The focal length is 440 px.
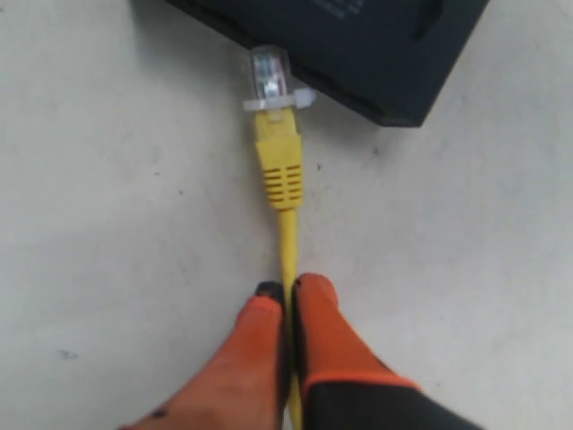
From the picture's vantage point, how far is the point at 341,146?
137 millimetres

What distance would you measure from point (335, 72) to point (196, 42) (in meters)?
0.04

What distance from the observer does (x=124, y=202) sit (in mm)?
125

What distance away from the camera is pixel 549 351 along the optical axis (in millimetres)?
163

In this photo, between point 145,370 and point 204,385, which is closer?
point 204,385

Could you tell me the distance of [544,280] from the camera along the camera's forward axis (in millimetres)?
159

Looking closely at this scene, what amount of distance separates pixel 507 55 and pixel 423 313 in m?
0.09

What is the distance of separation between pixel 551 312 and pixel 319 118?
0.11 metres

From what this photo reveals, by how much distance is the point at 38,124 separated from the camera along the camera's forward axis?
118mm

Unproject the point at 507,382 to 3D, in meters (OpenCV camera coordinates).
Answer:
(0.080, 0.067, 0.161)

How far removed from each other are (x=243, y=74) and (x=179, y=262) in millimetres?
58

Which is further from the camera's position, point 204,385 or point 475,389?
point 475,389

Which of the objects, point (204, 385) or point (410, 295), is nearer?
point (204, 385)

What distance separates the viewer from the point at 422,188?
144 millimetres

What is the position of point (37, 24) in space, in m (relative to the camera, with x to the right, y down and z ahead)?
(-0.064, -0.044, 0.115)

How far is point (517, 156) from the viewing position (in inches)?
5.90

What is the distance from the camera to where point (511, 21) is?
0.14m
